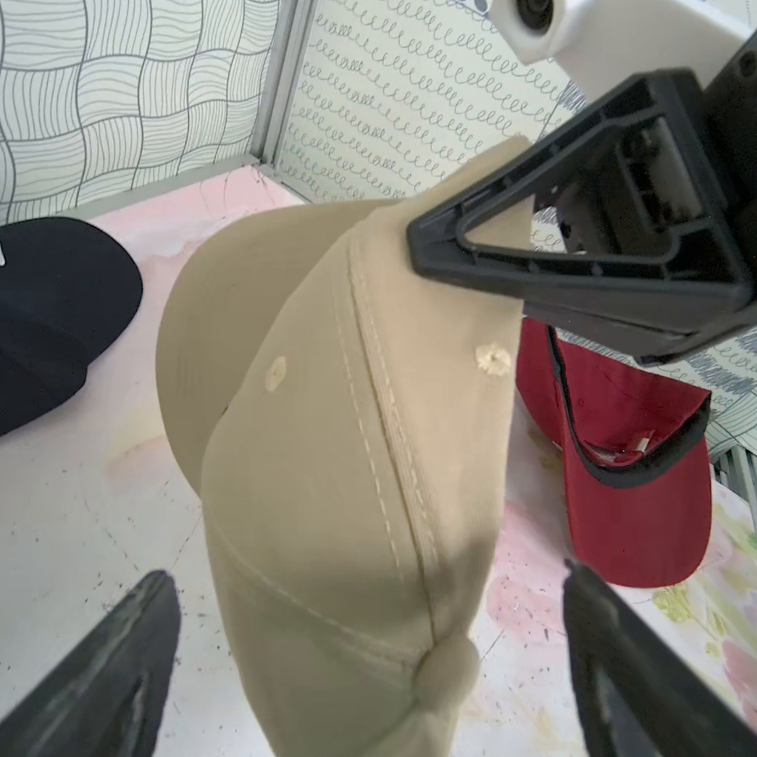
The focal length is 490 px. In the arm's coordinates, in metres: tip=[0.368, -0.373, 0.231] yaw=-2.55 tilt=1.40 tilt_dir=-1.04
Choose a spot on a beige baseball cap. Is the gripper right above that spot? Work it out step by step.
Beige baseball cap: pixel (337, 369)
Spot straight below the gripper: (358, 613)
Offset right in the image: about -0.013 m
Offset up in the image: about 0.043 m
Image right, in the arm's axes = (cos(yaw), sin(yaw)) = (cos(-2.55), sin(-2.55)) = (-0.830, -0.558)
Image up, in the arm's axes = (-sin(yaw), cos(yaw)) = (0.558, -0.830)
Move = offset right * image right + offset up * image up = -0.013 * (-0.830, -0.558) + 0.043 * (0.558, -0.830) = (0.035, -0.028) m
New position = tip + move = (0.368, -0.373) + (0.035, -0.028) = (0.403, -0.401) m
Length of the move = sqrt(0.035^2 + (-0.028)^2) = 0.045 m
Lined up (within 0.02 m)? 0.045 >= 0.02, so no
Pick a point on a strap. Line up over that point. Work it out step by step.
Strap: pixel (627, 474)
Spot straight below the gripper: (358, 613)
Offset right in the image: about 0.301 m
Offset up in the image: about 0.221 m
Image right, in the arm's axes = (cos(yaw), sin(yaw)) = (cos(-2.55), sin(-2.55)) = (-0.830, -0.558)
Image up, in the arm's axes = (-sin(yaw), cos(yaw)) = (0.558, -0.830)
Move = offset right * image right + offset up * image up = 0.301 * (-0.830, -0.558) + 0.221 * (0.558, -0.830) = (-0.127, -0.351) m
New position = tip + move = (0.368, -0.373) + (-0.127, -0.351) = (0.241, -0.724) m
Length of the move = sqrt((-0.127)^2 + (-0.351)^2) = 0.373 m
Lined up already (within 0.02 m)? 0.373 >= 0.02, so no
